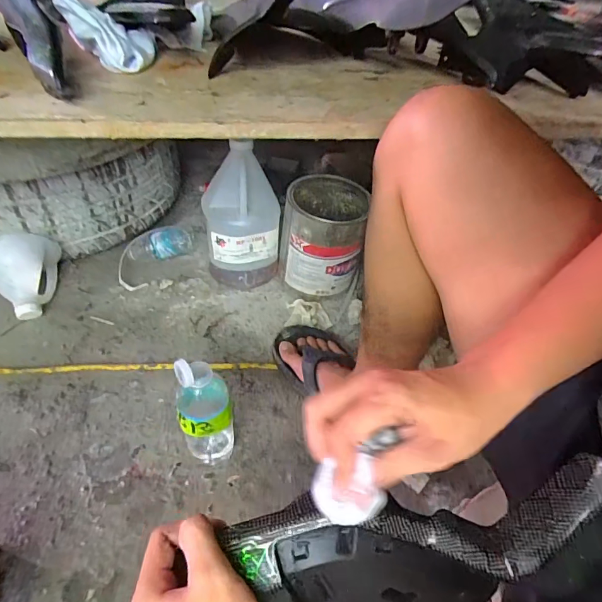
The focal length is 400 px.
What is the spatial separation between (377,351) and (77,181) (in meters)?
0.642

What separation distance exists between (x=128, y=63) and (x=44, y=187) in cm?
36.9

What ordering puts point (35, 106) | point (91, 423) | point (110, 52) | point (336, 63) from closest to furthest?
point (35, 106) < point (110, 52) < point (336, 63) < point (91, 423)

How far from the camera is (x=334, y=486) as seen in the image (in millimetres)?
249

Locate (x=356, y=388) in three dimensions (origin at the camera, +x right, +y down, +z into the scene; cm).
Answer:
(3.6, 5.6, 25.8)

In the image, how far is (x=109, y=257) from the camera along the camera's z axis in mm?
884

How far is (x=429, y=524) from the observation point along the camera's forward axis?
27.1 centimetres

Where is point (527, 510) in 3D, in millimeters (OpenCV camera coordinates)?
(152, 141, 268)

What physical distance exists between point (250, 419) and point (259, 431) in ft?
0.077

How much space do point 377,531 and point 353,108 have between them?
1.317 ft

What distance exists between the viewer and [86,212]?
0.791 metres

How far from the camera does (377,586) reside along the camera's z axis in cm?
27.3

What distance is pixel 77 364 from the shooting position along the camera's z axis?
674 millimetres

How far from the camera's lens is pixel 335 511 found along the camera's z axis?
0.817ft

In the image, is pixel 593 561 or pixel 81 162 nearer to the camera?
pixel 593 561

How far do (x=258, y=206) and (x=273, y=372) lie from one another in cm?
31.1

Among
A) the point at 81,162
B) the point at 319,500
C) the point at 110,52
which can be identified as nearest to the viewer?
the point at 319,500

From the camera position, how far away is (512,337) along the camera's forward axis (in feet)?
0.917

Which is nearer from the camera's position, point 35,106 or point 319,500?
point 319,500

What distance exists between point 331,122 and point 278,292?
0.465 m

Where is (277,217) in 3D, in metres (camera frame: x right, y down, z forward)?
(-0.045, -0.164, 0.782)

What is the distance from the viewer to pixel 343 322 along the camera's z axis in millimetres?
791
